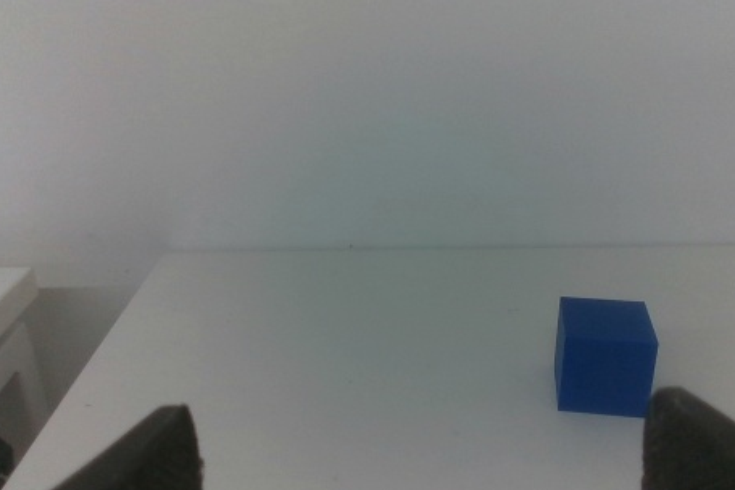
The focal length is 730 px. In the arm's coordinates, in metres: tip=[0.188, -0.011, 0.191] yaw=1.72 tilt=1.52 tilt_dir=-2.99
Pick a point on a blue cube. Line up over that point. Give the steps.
Blue cube: pixel (606, 344)
Spot straight below the gripper: below the picture
Gap right in the picture ~ 0.109 m
Gap up in the picture ~ 0.257 m
Picture right, in the arm's axes = (cos(yaw), sin(yaw)) = (cos(1.72), sin(1.72)) = (-0.149, 0.989)
Picture up, in the arm's axes = (-sin(yaw), cos(yaw)) = (-0.989, -0.149)
Move = gap right * picture right + gap up * picture up = 0.109 * (-0.149, 0.989) + 0.257 * (-0.989, -0.149) = (-0.270, 0.070) m
Target = tip + move = (0.188, -0.011) + (-0.270, 0.070) = (-0.082, 0.059) m
Length of the move = sqrt((-0.270)**2 + 0.070**2) = 0.279 m
Lined up before moving (within 0.02 m)? 0.279 >= 0.02, so no
